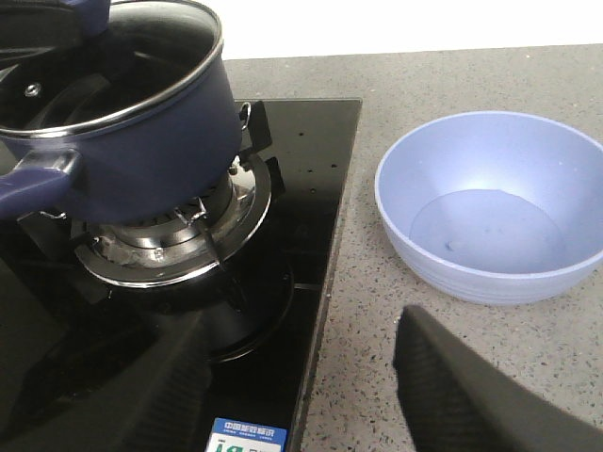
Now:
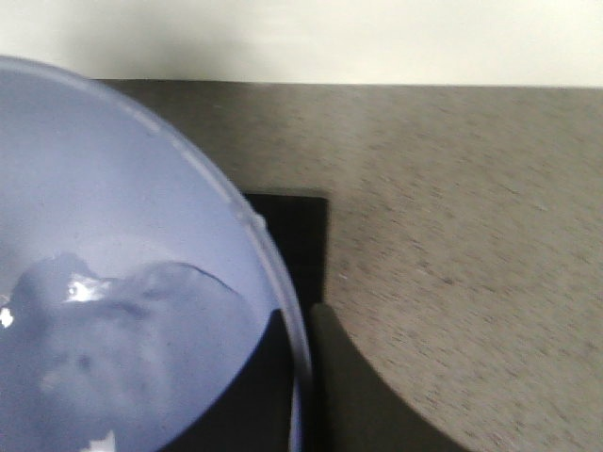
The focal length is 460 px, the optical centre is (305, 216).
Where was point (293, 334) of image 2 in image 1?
on the gripper
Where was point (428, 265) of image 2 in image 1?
hidden
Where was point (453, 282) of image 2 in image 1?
hidden
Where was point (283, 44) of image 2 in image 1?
[336, 18]
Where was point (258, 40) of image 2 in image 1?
[320, 16]
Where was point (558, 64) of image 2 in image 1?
[538, 34]
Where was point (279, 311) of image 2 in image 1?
on the gripper
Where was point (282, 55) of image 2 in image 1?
[335, 29]
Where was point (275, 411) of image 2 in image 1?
on the gripper
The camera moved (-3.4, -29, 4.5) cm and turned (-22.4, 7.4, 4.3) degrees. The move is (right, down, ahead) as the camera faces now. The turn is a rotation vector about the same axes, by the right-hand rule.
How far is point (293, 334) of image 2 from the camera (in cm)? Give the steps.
In image 1: it moves with the camera, so can't triangulate
Depth by eye ≈ 9.7 cm
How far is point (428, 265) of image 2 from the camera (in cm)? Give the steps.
In image 1: hidden, so can't triangulate
Depth by eye ≈ 34.6 cm
